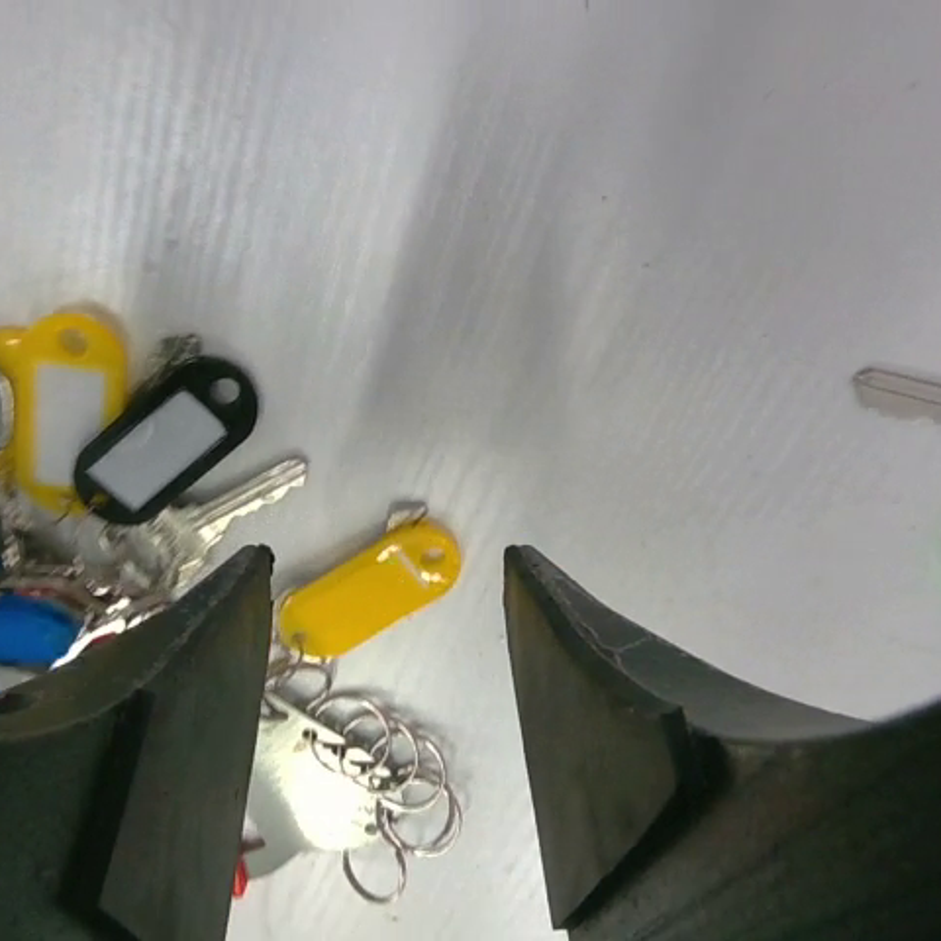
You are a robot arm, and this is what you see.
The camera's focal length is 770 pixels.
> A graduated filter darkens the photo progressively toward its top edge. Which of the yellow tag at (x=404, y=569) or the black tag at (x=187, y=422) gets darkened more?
The black tag
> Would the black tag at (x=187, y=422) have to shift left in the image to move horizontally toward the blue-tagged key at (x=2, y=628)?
Yes
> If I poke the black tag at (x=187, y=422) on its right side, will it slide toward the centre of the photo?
No
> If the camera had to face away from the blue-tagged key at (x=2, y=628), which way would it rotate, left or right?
Right
